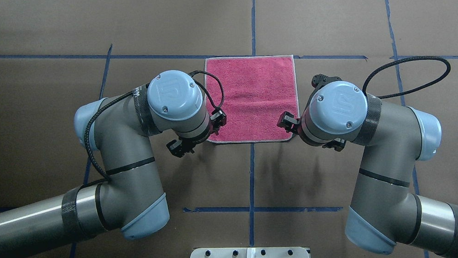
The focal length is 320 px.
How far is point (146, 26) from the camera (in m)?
0.932
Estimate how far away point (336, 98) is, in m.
0.459
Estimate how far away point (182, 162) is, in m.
0.794
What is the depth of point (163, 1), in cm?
96.6
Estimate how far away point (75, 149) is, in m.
0.801
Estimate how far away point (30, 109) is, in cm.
83.3
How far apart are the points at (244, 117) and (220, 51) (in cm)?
20.4
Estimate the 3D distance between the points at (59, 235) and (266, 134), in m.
0.478
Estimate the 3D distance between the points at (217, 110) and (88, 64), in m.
0.434
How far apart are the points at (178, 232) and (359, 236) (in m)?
0.441
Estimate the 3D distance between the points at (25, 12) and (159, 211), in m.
0.808
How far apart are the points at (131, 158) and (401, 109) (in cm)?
41.4
